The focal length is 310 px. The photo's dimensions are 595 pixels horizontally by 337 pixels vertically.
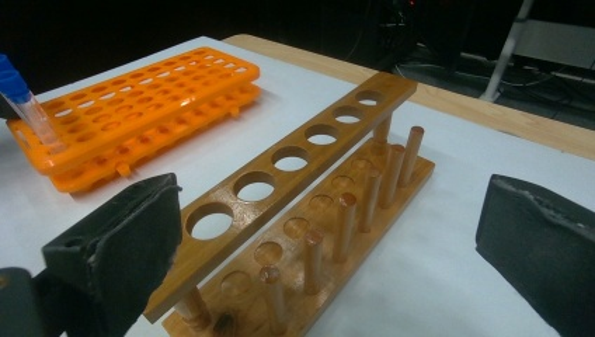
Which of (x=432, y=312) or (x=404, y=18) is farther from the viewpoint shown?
(x=404, y=18)

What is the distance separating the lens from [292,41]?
64.50 inches

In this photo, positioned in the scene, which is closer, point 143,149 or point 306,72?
point 143,149

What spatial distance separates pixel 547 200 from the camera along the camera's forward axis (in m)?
0.068

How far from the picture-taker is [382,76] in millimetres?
255

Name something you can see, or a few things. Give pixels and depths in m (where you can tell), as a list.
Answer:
- tube (24, 98): 0.223 m
- orange rack (141, 90): 0.338 m
- wooden rack (295, 162)

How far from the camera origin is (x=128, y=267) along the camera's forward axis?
6.4cm

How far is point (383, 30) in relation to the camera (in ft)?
5.362

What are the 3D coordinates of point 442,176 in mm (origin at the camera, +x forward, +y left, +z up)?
(285, -137, -8)

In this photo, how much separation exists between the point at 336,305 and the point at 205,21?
1410mm

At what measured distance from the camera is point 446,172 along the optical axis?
0.289 metres

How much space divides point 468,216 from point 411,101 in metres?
0.225

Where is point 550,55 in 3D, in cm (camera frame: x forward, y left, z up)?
(131.5, -110.2, 48.9)

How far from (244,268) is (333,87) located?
0.295 metres

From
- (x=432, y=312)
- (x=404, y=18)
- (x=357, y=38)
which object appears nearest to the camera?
(x=432, y=312)

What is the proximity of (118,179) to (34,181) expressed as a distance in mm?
86

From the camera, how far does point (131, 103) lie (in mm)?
318

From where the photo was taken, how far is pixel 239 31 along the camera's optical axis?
151.2 cm
